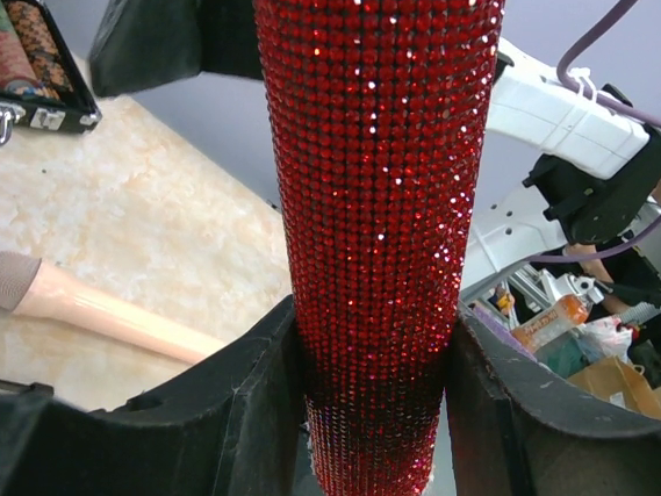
**Question:** Along the viewing direction, how far away is point (347, 314)? Use a full sentence.
**Answer:** The distance between the lens and point (347, 314) is 10.1 centimetres.

**Question:** Along the viewing direction, how far away is point (509, 143)? Use a full sentence.
**Answer:** The distance between the lens and point (509, 143) is 74.7 centimetres.

**Question:** Along the viewing direction, how far away is point (356, 300)? Use a full sentence.
**Answer:** The distance between the lens and point (356, 300) is 9.8 centimetres.

**Question:** Along the viewing direction, how far away is point (274, 344)? Use a full sentence.
**Answer:** The distance between the lens and point (274, 344) is 10.6 centimetres.

**Question:** Along the viewing direction, how far away is point (77, 475)? Use a full sentence.
**Answer:** The distance between the lens and point (77, 475) is 4.3 centimetres.

**Question:** Along the viewing direction, how far away is point (271, 432)? Use a full sentence.
**Answer:** The distance between the lens and point (271, 432) is 9.8 centimetres.

**Question:** Would you say point (121, 313) sits under 77 centimetres away from the camera? Answer yes or no.
**Answer:** yes

